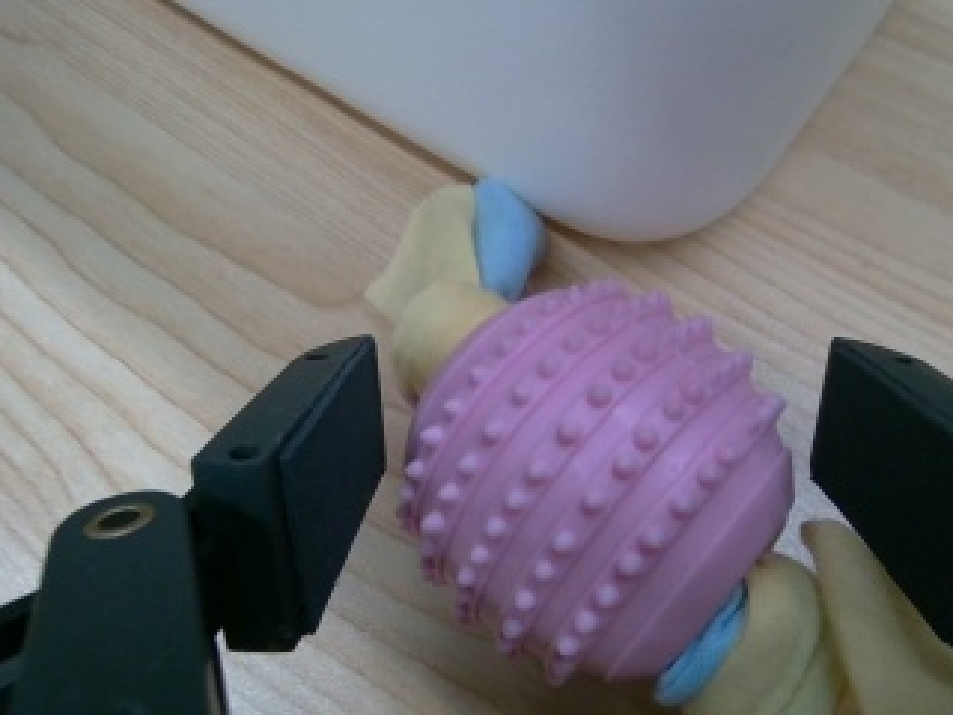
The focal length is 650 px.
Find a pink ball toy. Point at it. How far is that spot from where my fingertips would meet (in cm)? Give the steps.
Where the fingertips would meet: pixel (597, 407), depth ≈ 11.2 cm
Pink ball toy: pixel (597, 484), depth ≈ 6.7 cm
Ahead = object depth - fingertip depth = 6.7 - 11.2 = -4.5 cm
Right of the fingertips ≈ -0.4 cm
Down from the fingertips ≈ 0.5 cm
Total distance = sqrt(ahead^2 + right^2 + down^2) = sqrt((-4.5)^2 + (-0.4)^2 + 0.5^2) = 4.5 cm
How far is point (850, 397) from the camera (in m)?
0.090
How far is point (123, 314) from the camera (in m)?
0.141
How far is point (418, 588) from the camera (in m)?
0.118
